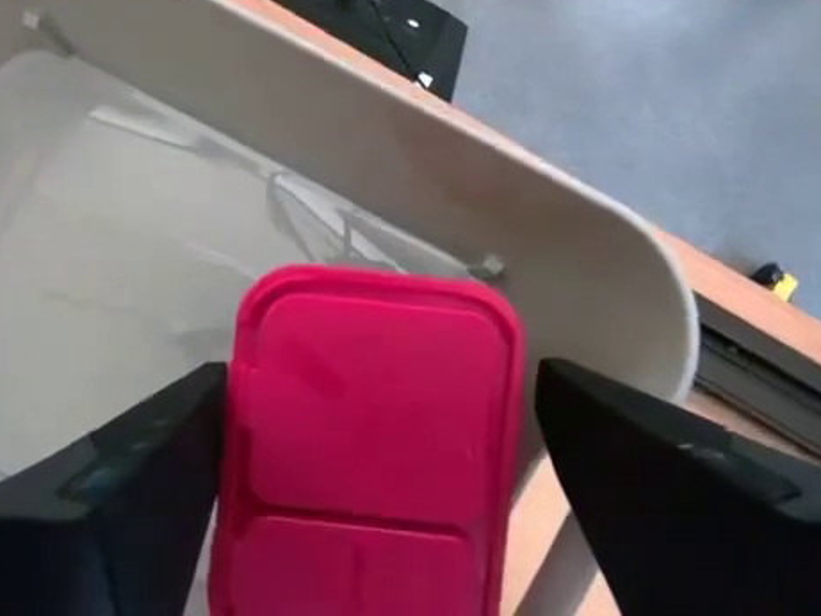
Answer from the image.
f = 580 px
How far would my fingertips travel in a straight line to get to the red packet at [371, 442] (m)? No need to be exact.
0.02 m away.
